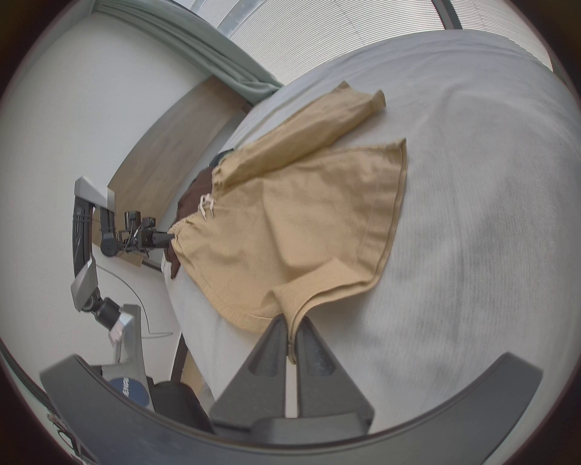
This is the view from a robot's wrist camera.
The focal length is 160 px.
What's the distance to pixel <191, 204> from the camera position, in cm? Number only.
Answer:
48.7
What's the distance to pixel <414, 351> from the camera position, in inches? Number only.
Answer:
2.6
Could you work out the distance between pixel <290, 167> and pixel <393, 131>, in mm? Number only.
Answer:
159
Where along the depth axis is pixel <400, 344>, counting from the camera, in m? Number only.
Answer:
0.073
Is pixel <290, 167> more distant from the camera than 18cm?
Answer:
Yes.
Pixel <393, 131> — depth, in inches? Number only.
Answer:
5.6
